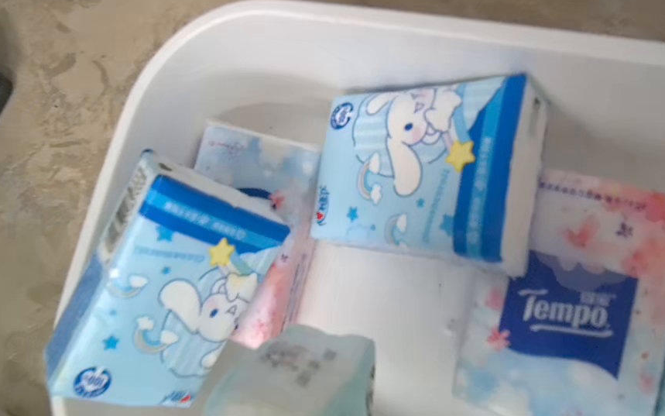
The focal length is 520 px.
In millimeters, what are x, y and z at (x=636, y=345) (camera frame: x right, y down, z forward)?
(86, 36, 162)

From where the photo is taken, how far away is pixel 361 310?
215 mm

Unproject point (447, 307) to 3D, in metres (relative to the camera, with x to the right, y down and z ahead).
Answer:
(0.042, 0.035, 0.206)

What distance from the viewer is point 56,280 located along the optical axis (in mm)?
263

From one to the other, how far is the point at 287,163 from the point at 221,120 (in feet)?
0.187

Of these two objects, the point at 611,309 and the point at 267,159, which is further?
the point at 267,159

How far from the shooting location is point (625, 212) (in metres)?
0.168

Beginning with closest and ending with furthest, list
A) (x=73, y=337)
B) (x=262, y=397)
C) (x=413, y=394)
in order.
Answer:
(x=262, y=397) → (x=73, y=337) → (x=413, y=394)

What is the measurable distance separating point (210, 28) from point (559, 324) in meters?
0.151

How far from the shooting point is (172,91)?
0.210 meters

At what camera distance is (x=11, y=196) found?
28.1 cm

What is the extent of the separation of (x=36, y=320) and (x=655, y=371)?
0.267 meters

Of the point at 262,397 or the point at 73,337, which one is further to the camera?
the point at 73,337

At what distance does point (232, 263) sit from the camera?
0.563ft

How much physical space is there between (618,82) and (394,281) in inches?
4.00

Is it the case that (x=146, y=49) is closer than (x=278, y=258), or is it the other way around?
(x=278, y=258)

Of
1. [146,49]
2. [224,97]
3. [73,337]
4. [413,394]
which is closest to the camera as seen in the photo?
[73,337]

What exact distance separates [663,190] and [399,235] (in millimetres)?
91

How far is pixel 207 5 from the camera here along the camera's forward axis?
0.861 feet

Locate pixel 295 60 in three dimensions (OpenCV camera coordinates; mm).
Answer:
(-16, -56, 206)

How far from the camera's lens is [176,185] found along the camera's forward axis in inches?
6.01

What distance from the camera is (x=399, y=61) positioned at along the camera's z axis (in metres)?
0.180

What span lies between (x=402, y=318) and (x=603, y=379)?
7.0 centimetres
